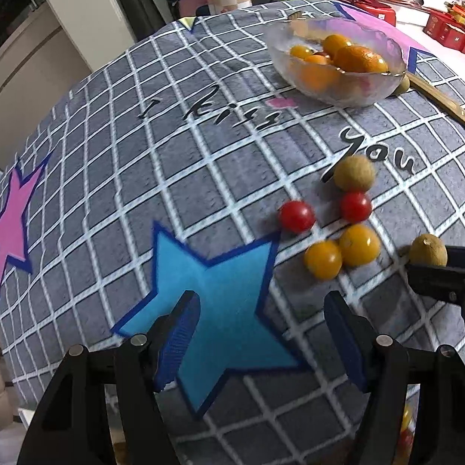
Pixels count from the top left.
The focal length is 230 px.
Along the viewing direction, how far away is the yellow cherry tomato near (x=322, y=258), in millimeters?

119 mm.

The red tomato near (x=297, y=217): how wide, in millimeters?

19 mm.

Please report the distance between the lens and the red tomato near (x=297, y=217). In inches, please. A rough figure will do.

5 in.

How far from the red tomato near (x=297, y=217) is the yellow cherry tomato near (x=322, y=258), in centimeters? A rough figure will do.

3 cm.

